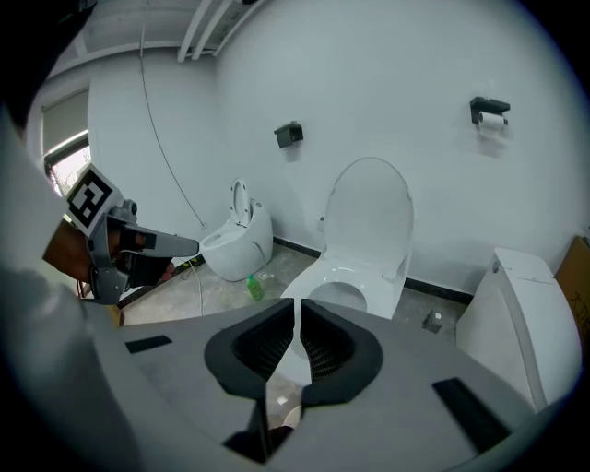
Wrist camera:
far object the point at (283, 112) vs the point at (336, 229):
point at (283, 112)
far object the point at (404, 129) vs the point at (291, 237):
point at (291, 237)
far object the point at (310, 119) vs the point at (419, 203):
point at (310, 119)
measured depth of the point at (253, 105) (millimetres):
972
